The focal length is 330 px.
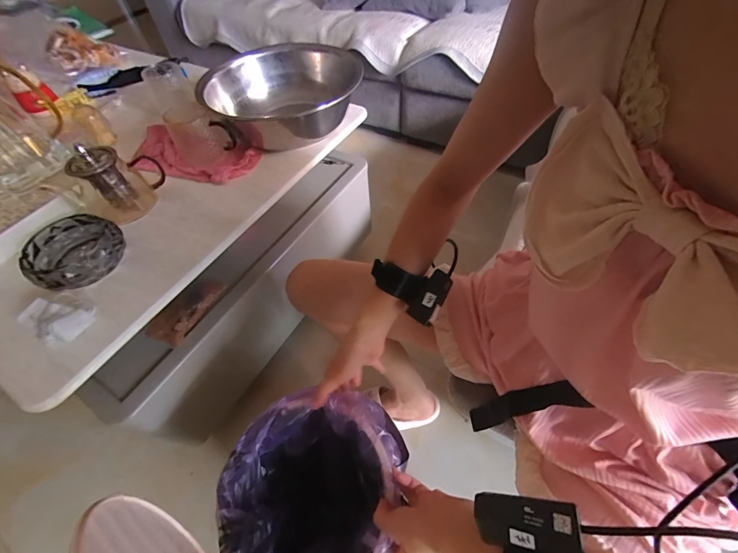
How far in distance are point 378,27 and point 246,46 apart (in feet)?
2.605

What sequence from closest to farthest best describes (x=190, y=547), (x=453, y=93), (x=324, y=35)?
(x=190, y=547), (x=453, y=93), (x=324, y=35)

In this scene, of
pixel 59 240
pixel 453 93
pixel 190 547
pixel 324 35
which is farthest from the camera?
pixel 324 35

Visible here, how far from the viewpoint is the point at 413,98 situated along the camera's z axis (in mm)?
1306

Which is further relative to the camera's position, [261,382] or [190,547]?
[261,382]

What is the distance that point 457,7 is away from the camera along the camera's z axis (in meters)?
1.204

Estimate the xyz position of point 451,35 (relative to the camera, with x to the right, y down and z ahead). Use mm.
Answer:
(280, -826, 1134)

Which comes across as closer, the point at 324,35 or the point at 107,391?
the point at 107,391

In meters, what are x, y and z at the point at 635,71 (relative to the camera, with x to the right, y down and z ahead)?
(0.153, -0.119, 0.191)

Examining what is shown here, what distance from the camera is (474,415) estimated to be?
20.50 inches

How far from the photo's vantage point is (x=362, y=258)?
1.350m

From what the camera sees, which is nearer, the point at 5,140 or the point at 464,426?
the point at 5,140

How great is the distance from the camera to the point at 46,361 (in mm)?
418

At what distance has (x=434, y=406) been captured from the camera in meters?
0.749

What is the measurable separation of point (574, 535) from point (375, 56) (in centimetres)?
140.8

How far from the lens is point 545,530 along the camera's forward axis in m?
0.230

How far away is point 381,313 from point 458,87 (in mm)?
1005

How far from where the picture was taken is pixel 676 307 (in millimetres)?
179

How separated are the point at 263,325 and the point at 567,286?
632 mm

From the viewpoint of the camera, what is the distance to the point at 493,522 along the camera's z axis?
24.4cm

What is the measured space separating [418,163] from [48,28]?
51.90 inches

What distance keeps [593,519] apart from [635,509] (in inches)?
1.60

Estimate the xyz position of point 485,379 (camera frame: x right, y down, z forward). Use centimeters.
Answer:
(17.6, 15.6, 50.1)
